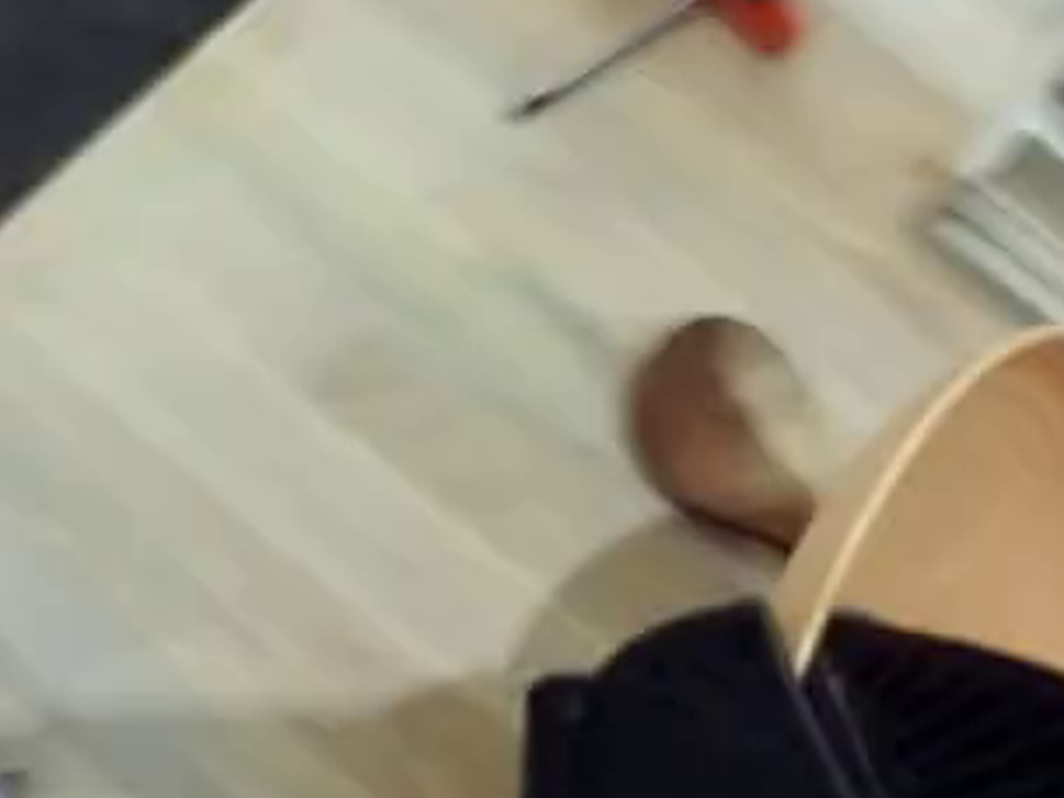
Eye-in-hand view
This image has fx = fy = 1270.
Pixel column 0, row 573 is 0.0 centimetres above the work surface.
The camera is 42.9 centimetres above the work surface.
